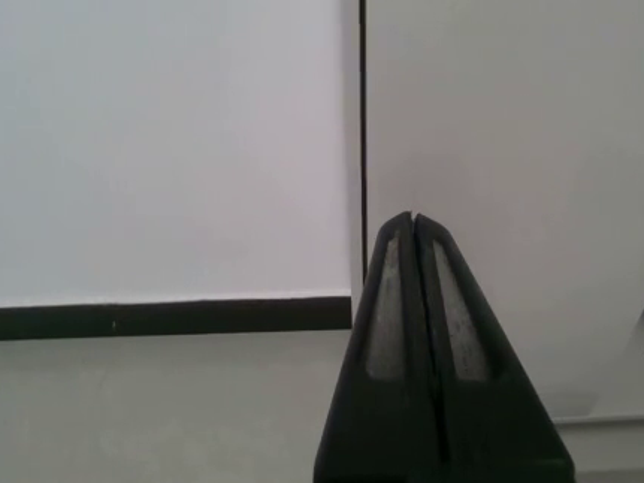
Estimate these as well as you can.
Is it the point at x=616, y=33 or the point at x=184, y=168 that's closer to the camera?
Answer: The point at x=616, y=33.
Between the point at x=199, y=394 and the point at x=366, y=130, what's closest to the camera?
Answer: The point at x=366, y=130.
Tell me how far into the scene the point at x=278, y=229 sits, measured from the camera. Use centimeters.
Answer: Roughly 67.8 cm.
